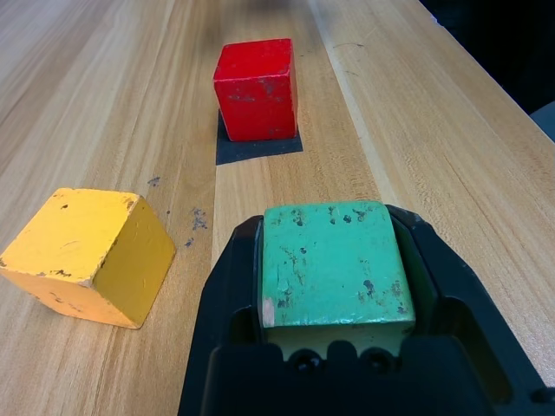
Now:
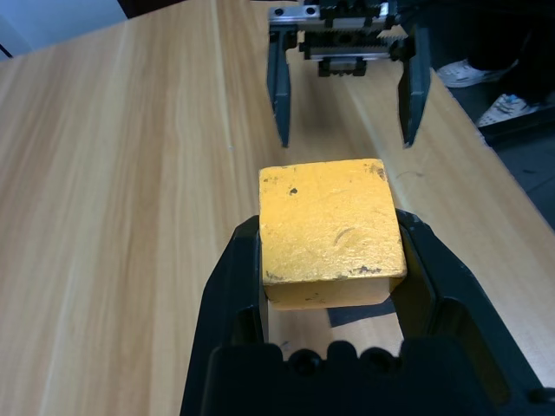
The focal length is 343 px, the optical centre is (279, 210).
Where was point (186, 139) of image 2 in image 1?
[122, 24]
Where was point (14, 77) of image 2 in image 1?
out of view
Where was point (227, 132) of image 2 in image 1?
[166, 19]
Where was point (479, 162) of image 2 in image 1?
[428, 36]
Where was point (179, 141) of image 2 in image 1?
[113, 26]
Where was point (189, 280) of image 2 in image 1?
[70, 127]
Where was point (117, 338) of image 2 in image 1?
out of view
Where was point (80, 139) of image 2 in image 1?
[9, 23]
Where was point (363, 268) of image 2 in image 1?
moved
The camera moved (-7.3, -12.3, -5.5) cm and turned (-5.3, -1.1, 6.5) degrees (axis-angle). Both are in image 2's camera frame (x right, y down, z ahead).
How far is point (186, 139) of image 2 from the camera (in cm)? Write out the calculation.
In image 1: (122, 24)
Lens distortion: small
With the camera's turn undone = (122, 24) rotated by (5.3, 1.1, -6.5) degrees = (99, 3)
Parallax in y = 3 - 139 = -136 px
Pixels from centre = 3 - 210 = -207 px
Depth = (focal length * move down - pixels from centre * move ahead) / parallax = (343 * (-12.3) - (-207) * (-5.5)) / (-136) = (-4218.9 - 1138.5) / (-136) = -5357.4 / (-136) = 39.4 cm
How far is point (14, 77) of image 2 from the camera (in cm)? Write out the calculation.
In image 1: out of view, so can't triangulate
Depth ≈ 55.0 cm
